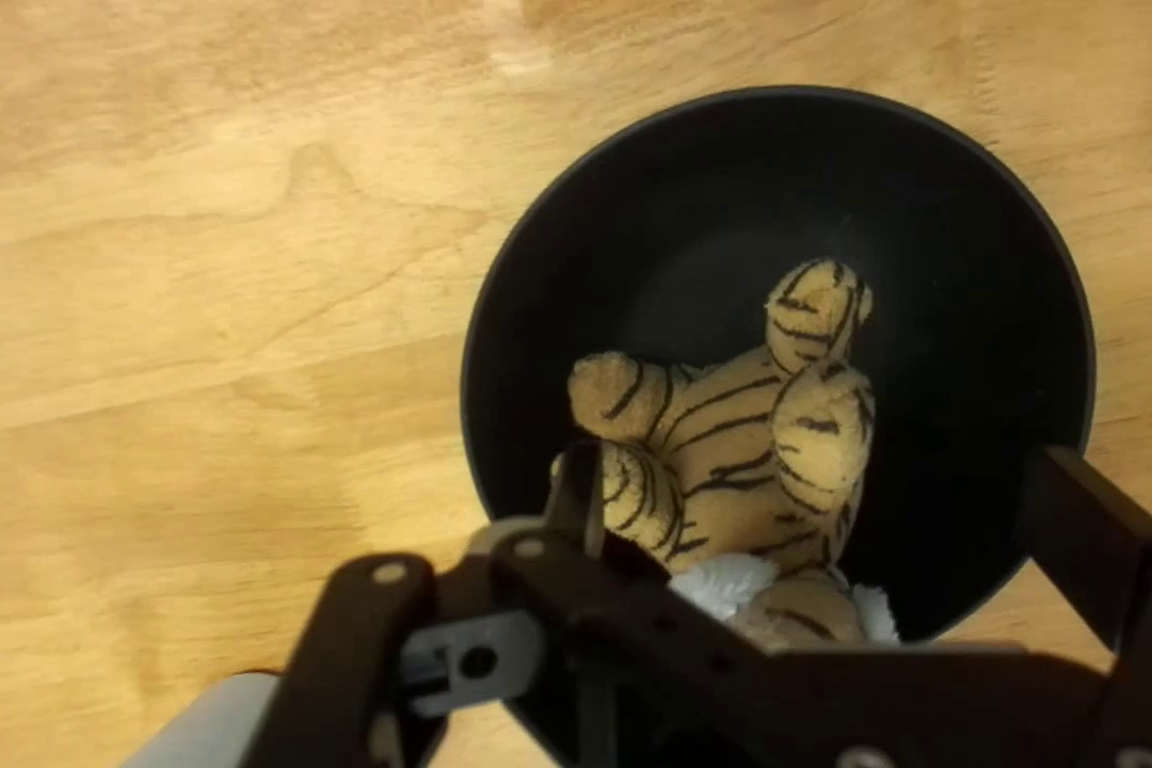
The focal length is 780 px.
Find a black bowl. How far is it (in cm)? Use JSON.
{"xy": [762, 179], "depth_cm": 24.6}
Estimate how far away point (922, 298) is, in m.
0.26
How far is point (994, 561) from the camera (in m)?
0.21
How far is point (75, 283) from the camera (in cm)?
27.3
